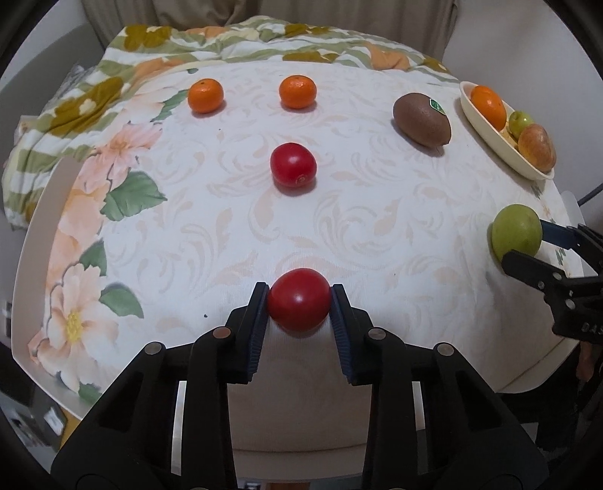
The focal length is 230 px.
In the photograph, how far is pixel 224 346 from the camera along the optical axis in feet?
0.23

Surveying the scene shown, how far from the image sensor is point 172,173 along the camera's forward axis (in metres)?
0.16

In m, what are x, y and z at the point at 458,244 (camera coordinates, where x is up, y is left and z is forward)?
(-0.011, -0.122, 0.149)

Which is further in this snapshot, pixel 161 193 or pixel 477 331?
pixel 161 193

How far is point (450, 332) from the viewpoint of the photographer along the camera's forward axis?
11.9 centimetres

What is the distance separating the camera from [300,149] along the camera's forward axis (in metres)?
0.15

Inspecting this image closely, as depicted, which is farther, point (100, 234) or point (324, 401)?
point (100, 234)

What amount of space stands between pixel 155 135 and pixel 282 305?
205mm

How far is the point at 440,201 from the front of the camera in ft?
0.54

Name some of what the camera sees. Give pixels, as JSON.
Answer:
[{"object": "small green fruit", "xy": [521, 121]}]

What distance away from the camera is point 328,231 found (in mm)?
148

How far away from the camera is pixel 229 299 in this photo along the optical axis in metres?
0.12

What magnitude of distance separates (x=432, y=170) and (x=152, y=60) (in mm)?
966

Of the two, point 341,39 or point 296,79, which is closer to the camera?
point 296,79

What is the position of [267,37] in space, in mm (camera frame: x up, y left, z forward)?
(821, 139, 729)

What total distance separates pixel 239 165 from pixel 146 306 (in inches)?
4.79

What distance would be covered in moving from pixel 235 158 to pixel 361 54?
72.9 centimetres

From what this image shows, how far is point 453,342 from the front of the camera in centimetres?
11.6
